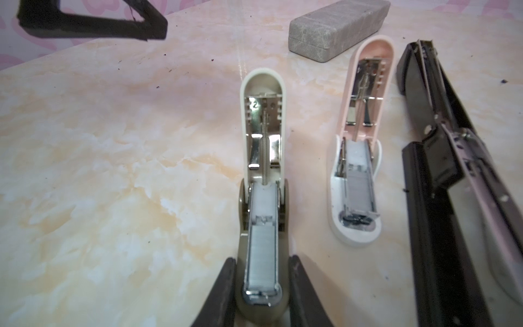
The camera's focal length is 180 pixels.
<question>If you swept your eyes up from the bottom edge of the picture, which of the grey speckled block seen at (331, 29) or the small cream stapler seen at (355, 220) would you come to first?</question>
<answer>The small cream stapler.</answer>
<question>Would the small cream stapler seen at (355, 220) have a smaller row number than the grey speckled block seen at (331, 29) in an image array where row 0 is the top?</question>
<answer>No.</answer>
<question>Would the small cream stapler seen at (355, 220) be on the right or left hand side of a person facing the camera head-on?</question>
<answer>Left.</answer>
